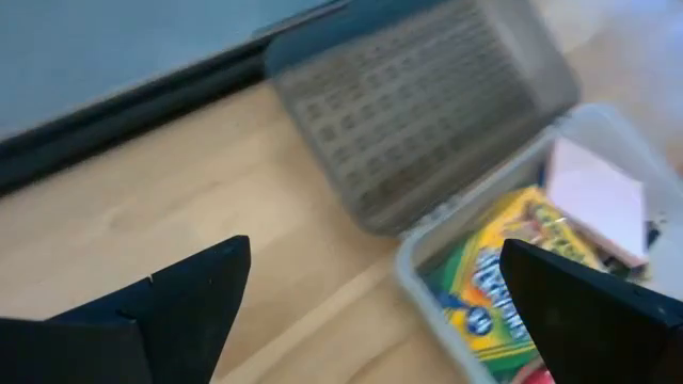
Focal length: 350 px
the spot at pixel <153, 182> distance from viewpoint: 20.9 centimeters.
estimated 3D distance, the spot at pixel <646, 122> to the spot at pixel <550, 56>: 10.6 centimeters.
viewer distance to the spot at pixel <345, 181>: 22.7 centimeters.
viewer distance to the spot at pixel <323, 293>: 20.9 centimeters.
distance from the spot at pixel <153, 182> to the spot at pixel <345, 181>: 11.8 centimeters.
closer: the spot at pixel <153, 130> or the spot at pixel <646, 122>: The spot at pixel <153, 130>.
